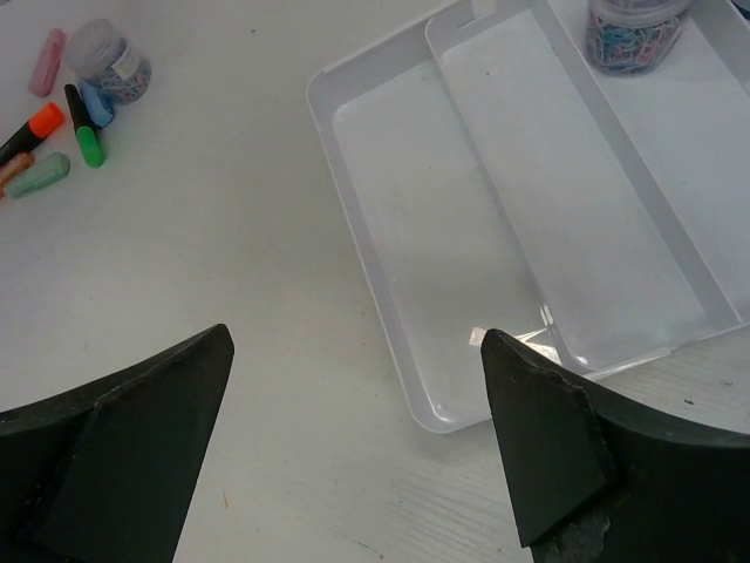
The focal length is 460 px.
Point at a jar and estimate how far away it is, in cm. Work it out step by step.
Location: (100, 55)
Edge pixels: (89, 82), (129, 42)
Size in pixels = √((129 − 89)² + (82 − 42)²) = 57 px
Physical size ≈ 5.5 cm
Distance = focal length × physical size / size in pixels = 460 × 5.5 / 57 = 44.4 cm
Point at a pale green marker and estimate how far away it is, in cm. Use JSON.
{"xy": [50, 170], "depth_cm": 47.0}
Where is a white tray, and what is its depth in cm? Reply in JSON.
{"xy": [607, 257], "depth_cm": 27.9}
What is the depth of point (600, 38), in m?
0.28
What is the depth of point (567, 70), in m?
0.31
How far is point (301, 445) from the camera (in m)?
0.32
